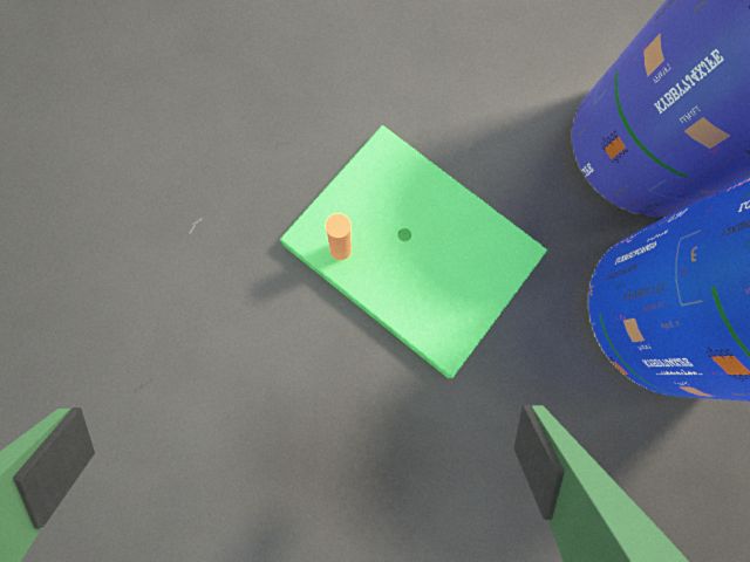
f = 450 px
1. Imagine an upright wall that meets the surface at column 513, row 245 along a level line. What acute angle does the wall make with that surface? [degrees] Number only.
90
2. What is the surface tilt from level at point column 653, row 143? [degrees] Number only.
90
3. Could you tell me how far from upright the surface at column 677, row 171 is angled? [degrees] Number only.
0
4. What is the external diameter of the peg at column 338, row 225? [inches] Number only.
0.3
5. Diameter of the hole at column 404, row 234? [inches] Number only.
0.2
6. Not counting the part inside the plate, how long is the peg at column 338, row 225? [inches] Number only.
1.2
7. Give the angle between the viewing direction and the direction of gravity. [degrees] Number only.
12
